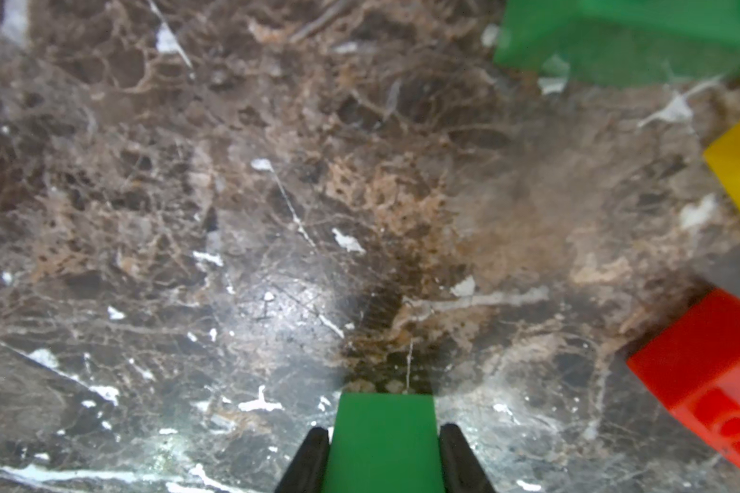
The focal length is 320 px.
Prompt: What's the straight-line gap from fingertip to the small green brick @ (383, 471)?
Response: 0.011 metres

